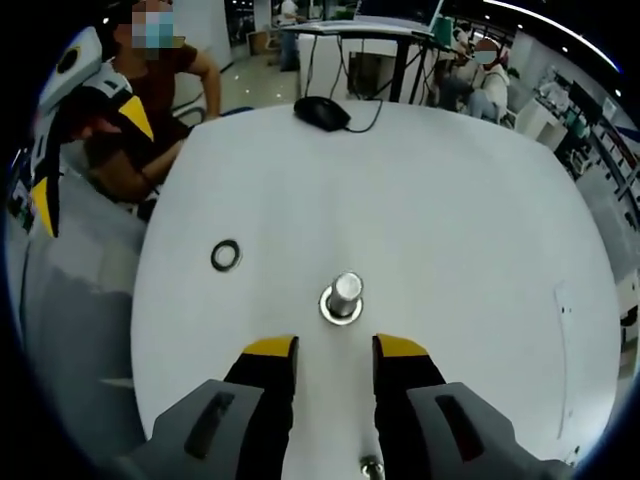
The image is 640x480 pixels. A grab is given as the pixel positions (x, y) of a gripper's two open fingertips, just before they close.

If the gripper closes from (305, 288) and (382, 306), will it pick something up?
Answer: Yes

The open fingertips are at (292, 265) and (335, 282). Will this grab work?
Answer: No

